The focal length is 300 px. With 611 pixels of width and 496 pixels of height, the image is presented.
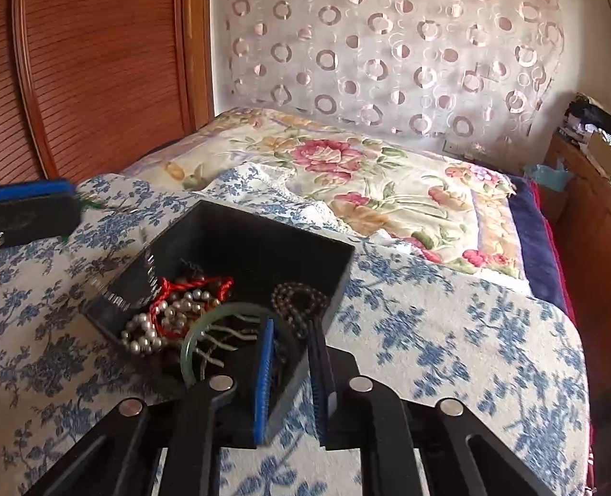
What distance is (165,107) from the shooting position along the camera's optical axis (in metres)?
1.041

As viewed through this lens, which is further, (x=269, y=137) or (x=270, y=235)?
(x=269, y=137)

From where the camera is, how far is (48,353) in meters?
0.161

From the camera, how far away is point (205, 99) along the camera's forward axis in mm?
1973

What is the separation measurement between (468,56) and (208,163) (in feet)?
5.381

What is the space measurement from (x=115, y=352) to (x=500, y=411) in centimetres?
28.9

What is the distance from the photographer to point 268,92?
75.90 inches

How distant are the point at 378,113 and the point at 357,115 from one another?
0.481ft

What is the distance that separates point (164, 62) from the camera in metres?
0.925

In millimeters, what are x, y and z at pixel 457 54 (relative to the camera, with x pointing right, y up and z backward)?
(943, 1177, -1335)

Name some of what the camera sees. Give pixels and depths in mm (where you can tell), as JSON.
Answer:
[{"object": "black box", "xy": [244, 237], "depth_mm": 219}, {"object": "dark bead strand", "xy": [296, 295]}, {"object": "red cord", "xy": [177, 295]}, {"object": "green bangle", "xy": [220, 328]}]

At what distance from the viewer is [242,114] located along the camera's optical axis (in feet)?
4.122

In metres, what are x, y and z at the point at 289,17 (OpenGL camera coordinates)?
(-0.084, 1.526, -1.514)

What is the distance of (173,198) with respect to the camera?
12.64 inches

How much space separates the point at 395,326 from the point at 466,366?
66mm

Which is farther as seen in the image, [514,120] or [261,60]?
[261,60]

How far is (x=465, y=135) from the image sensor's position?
1638mm

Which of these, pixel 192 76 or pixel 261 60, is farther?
pixel 261 60
